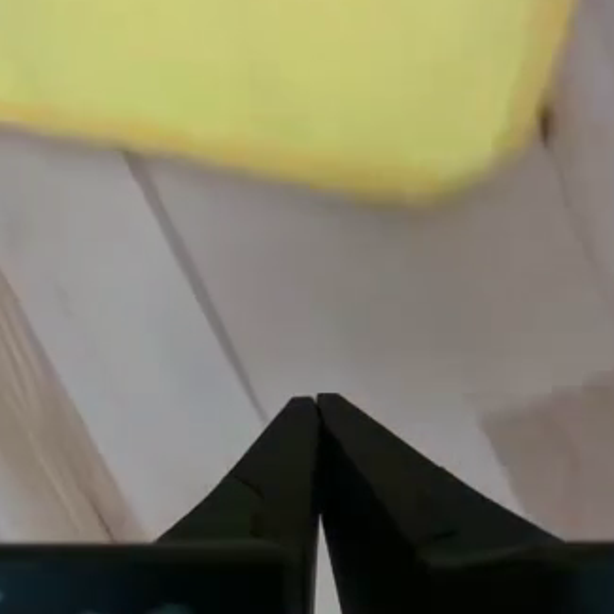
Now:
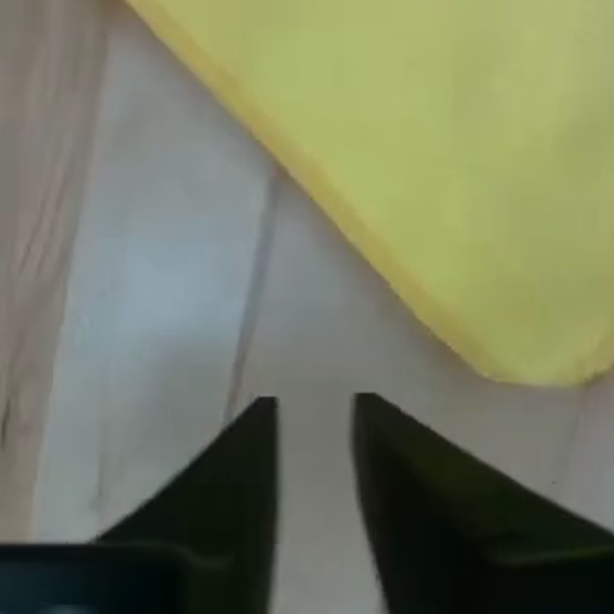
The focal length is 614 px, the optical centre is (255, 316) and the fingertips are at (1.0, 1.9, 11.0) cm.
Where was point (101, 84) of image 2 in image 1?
out of view
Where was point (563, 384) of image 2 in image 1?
[515, 147]
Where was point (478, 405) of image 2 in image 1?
[453, 244]
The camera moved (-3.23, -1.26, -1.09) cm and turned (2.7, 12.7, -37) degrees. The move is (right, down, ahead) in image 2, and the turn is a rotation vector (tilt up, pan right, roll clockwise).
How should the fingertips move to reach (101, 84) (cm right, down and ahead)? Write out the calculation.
Match in image 1: out of view, so can't triangulate
Depth by eye ≈ 14.0 cm
Right of the camera = (x − centre x) × depth ÷ focal length = (101 − 255) × 14.0 ÷ 614 = -3.5 cm
Down from the camera = (y − centre y) × depth ÷ focal length = (84 − 316) × 14.0 ÷ 614 = -5.3 cm
From the fingertips = (right, down, depth) − fingertips = (-3.5, -5.3, 14.0) − (1.0, 1.9, 11.0) = (-4.5, -7.2, 3.0) cm
Between the fingers? no
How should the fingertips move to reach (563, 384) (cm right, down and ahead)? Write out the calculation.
Match in image 1: (515, 147)
Lens distortion: small
Corrected for the turn = (515, 147) rotated by (-2.7, -12.7, 37) degrees = (409, 321)
Parallax in x = 409 − 563 = -154 px
Pixels from centre = 409 − 255 = 154 px
Depth = (focal length × move right − pixels from centre × move ahead) ÷ parallax = (614 × (-3.23) − 154 × (-1.09)) ÷ (-154) = (-1983.22 − (-167.86)) ÷ (-154) = -1815.36 ÷ (-154) = 11.8 cm
Right of the camera = (x − centre x) × depth ÷ focal length = (563 − 255) × 11.8 ÷ 614 = 5.9 cm
Down from the camera = (y − centre y) × depth ÷ focal length = (384 − 316) × 11.8 ÷ 614 = 1.3 cm
From the fingertips = (right, down, depth) − fingertips = (5.9, 1.3, 11.8) − (1.0, 1.9, 11.0) = (4.9, -0.6, 0.8) cm
Between the fingers? maybe
